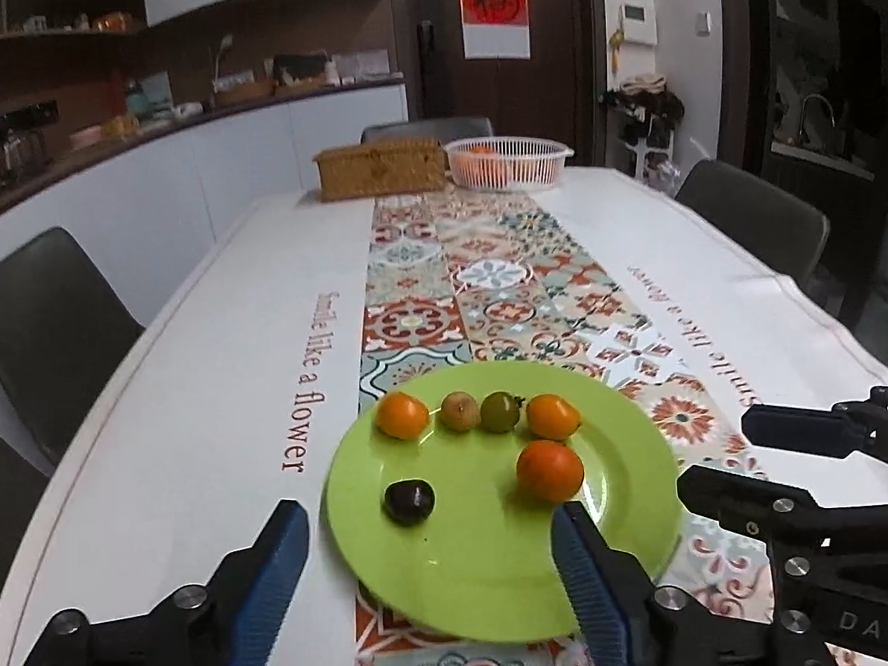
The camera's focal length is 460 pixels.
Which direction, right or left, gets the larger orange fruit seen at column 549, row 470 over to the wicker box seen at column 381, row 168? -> Left
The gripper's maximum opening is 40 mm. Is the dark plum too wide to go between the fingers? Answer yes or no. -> No
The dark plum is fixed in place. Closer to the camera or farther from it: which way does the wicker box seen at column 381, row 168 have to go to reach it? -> Closer
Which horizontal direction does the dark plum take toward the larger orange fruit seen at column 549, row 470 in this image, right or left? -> Right
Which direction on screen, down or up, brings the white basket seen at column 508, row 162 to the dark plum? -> Down
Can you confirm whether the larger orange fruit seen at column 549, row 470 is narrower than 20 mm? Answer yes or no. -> No
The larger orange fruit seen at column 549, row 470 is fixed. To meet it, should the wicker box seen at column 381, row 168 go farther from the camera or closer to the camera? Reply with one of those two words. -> Closer
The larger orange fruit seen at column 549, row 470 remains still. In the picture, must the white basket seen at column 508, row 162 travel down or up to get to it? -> Down
